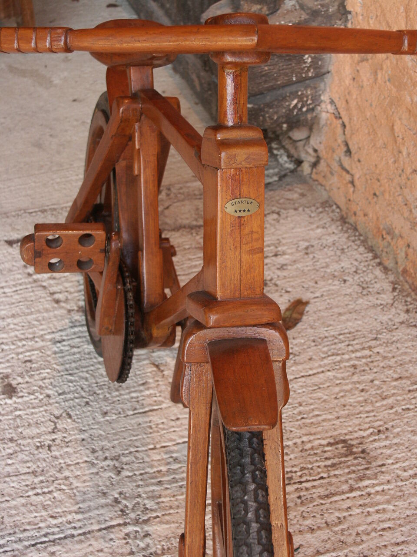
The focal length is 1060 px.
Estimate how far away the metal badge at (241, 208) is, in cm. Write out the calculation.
Edges: (224, 208), (259, 206)
True size ≈ 3.9 cm
Size in the image = √((259 - 224)² + (208 - 206)²) = 35 px
Distance from the camera = focal length · true size / size in the image = 1060 · 3.9 / 35 = 118.1 cm
